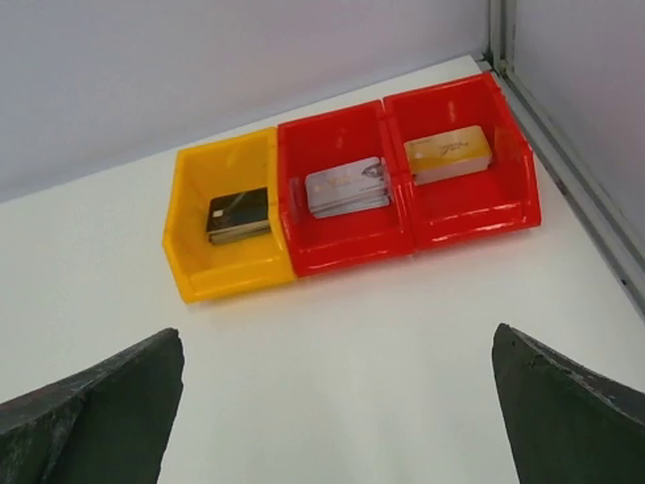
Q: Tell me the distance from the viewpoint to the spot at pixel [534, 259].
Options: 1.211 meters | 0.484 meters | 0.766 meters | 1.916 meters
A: 0.484 meters
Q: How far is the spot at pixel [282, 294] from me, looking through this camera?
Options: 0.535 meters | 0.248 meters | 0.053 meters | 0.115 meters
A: 0.535 meters
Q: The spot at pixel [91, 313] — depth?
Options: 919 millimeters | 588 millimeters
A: 588 millimeters
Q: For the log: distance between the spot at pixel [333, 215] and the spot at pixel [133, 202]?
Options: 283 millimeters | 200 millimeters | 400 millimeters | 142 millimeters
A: 283 millimeters
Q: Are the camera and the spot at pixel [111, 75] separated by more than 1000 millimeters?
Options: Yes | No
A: No
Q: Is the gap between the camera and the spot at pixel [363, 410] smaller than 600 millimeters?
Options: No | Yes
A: Yes
